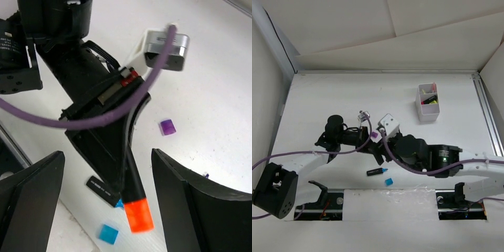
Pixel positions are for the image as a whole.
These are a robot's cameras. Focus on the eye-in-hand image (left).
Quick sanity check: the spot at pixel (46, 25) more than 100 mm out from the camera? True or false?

true

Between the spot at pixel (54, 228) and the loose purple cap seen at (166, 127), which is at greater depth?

the loose purple cap seen at (166, 127)

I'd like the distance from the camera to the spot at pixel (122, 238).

roughly 38.4 cm

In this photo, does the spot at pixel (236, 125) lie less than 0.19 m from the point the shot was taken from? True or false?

false

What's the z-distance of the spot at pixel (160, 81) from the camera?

roughly 51.6 cm

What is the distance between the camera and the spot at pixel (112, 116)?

roughly 19.6 cm

